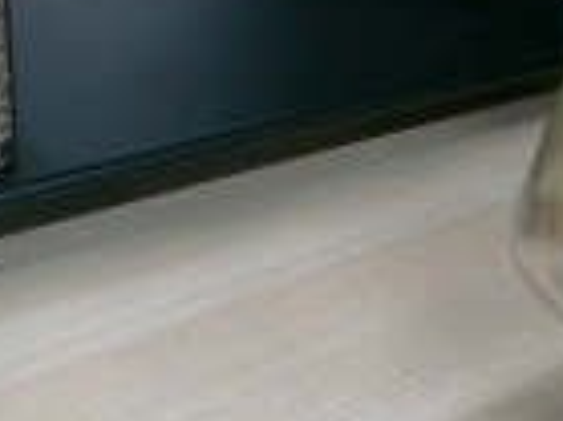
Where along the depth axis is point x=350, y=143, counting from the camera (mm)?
313 mm.

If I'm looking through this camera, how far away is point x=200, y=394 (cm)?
It's about 19.8 cm away.

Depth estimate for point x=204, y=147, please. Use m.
The camera is 0.263 m from point x=204, y=147.

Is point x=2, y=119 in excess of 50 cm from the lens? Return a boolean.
false

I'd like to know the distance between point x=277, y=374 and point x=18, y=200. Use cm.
Estimated: 8.2 cm.

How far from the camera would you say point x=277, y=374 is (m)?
It's roughly 0.208 m from the lens.

